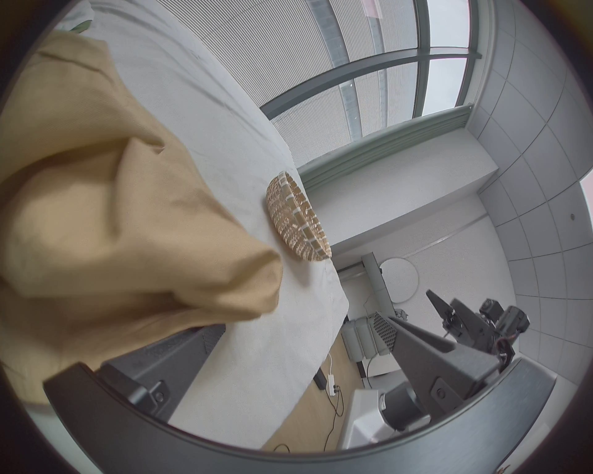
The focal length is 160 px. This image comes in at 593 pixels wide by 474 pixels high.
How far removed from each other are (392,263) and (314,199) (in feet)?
4.843

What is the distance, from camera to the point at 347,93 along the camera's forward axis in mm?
1028

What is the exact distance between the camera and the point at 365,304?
2.183 metres

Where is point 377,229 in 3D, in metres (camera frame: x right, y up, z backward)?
(0.975, 0.097, -1.809)

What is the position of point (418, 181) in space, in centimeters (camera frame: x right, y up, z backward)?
(145.6, 66.8, -155.4)

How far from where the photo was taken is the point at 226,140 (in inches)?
13.27

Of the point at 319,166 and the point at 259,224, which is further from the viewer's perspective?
the point at 319,166

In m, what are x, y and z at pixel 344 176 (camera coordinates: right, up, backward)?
(0.608, 0.766, -1.910)

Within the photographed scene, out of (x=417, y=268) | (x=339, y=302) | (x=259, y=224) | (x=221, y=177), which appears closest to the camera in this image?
(x=221, y=177)

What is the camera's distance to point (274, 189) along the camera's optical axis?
36.3cm

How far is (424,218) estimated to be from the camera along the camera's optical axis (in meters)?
2.070

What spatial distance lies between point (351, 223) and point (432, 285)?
5.364ft

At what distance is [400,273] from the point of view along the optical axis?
2.073 metres

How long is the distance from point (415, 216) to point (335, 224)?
1145mm

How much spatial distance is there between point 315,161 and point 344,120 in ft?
1.707

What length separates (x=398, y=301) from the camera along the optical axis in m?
2.006

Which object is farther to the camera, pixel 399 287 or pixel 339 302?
pixel 399 287

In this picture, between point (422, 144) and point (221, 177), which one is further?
point (422, 144)

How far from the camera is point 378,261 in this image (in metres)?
2.255

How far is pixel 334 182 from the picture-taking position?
6.389ft

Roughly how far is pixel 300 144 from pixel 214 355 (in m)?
1.675

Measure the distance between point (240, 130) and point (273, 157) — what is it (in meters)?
0.261

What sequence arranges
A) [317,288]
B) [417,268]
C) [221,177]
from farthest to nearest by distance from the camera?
[417,268] → [317,288] → [221,177]
